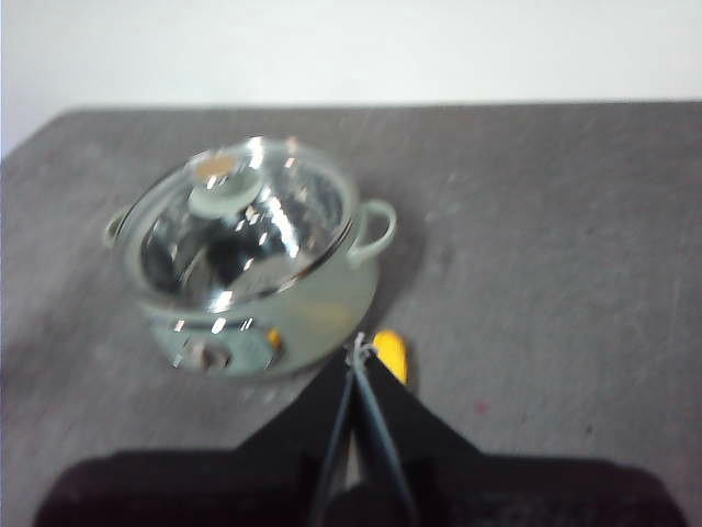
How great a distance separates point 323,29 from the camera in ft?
2.48

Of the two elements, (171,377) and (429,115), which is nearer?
(171,377)

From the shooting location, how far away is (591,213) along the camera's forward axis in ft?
1.90

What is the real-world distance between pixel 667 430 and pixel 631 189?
0.30 metres

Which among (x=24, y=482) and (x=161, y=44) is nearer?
(x=24, y=482)

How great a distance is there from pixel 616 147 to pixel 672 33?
0.515 feet

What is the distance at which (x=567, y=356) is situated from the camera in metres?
0.46

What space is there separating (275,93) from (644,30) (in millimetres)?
564

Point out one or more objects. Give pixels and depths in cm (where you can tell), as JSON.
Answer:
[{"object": "pot", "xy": [251, 275], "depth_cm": 58.2}, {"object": "corn", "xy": [391, 354]}]

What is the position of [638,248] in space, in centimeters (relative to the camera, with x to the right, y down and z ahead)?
(29.9, -1.4, 53.3)

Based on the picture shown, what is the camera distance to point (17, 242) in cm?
73.5

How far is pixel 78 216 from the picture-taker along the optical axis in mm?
751

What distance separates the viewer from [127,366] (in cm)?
54.5

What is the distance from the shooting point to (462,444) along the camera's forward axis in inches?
3.24

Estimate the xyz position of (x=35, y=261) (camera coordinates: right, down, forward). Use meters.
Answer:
(-0.454, 0.000, 0.696)

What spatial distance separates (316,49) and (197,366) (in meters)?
0.55

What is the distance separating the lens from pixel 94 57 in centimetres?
91.6

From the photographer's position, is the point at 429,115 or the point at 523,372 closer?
the point at 523,372
